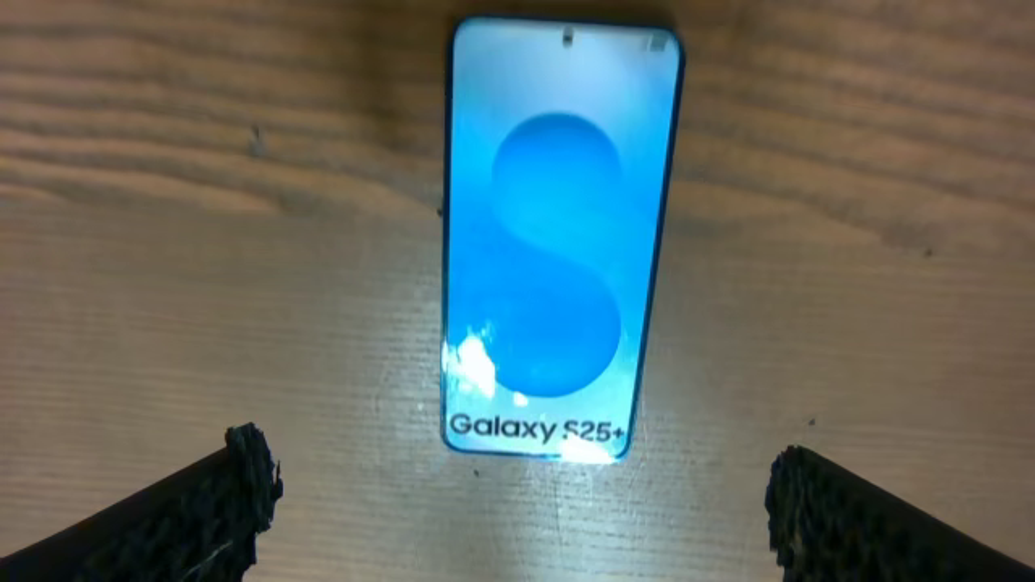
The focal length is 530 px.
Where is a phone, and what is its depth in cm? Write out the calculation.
Position in the image: (561, 104)
Opposite edges: (446, 233), (659, 247)
Size in the image = sqrt((659 - 446)^2 + (247 - 233)^2) = 213 px
Physical size: about 7.4 cm
Distance = focal length * physical size / size in the image = 530 * 7.4 / 213 = 18.4 cm
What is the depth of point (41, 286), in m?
0.193
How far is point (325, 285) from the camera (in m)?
0.194
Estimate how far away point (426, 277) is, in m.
0.194
